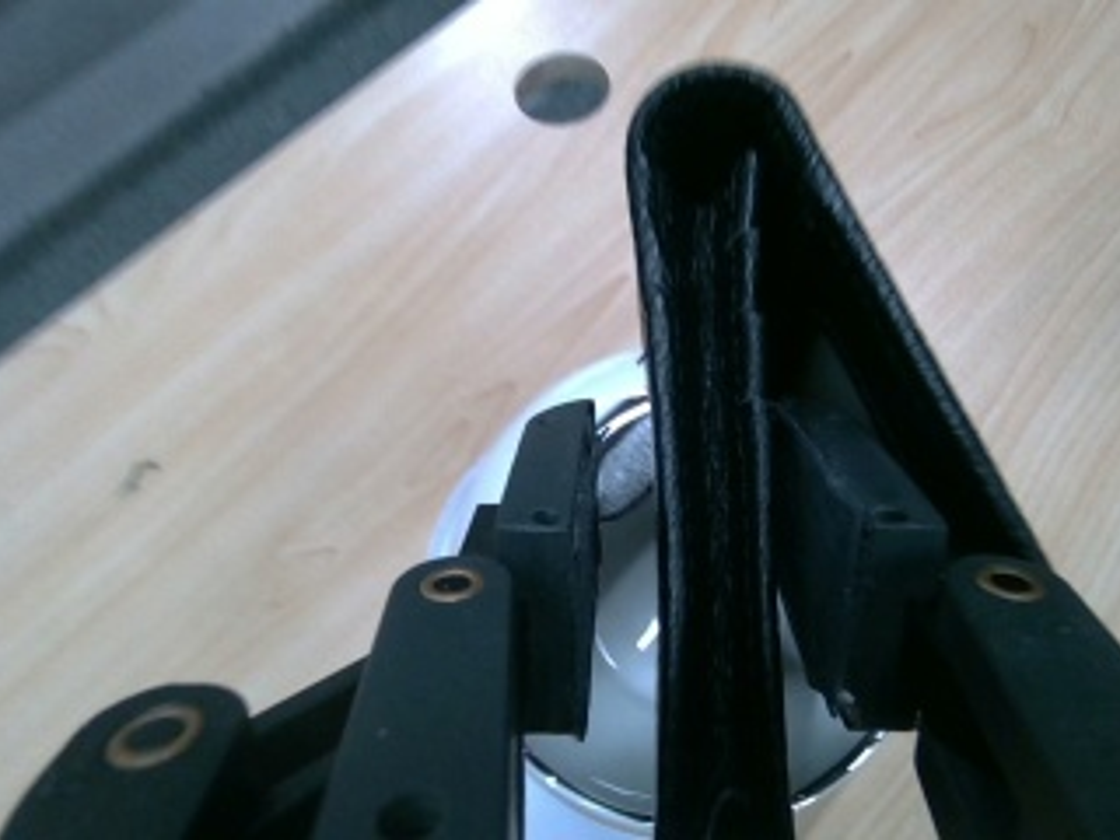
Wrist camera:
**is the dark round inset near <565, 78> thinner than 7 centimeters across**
yes

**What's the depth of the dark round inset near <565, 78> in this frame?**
~390 millimeters

